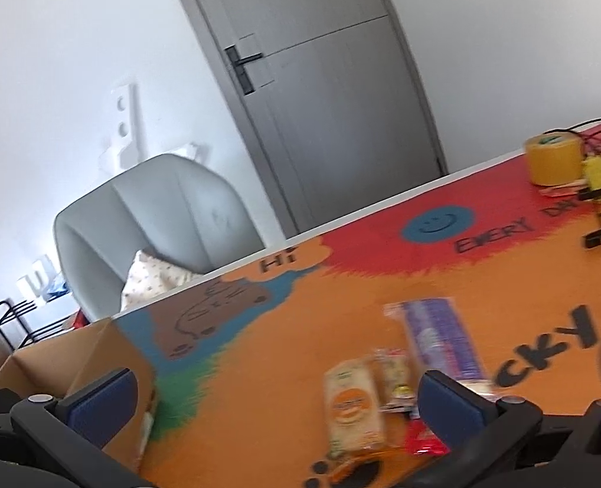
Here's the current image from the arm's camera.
1. between the surface at (133,235) and the surface at (150,74) which is further from camera
The surface at (150,74)
2. Looking at this photo, is the surface at (313,425) or the surface at (445,408) farther from where the picture was taken?
The surface at (313,425)
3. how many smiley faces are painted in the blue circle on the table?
There is one smiley face in the blue circle.
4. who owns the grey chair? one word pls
Unknown
5. Tell me by how much the yellow tape roll at pixel (554,160) is farther from the camera than the surface at (33,362). (in millimeters) No need to be exact. Say it as you would aloud.
Eighty-five millimetres
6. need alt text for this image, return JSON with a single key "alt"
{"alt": "Robot gripper view of a colorful painted table with snack-like packets on it, with a grey chair and a grey door behind"}
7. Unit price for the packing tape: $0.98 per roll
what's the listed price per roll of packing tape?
The packing tape is listed at $0.98 per roll.
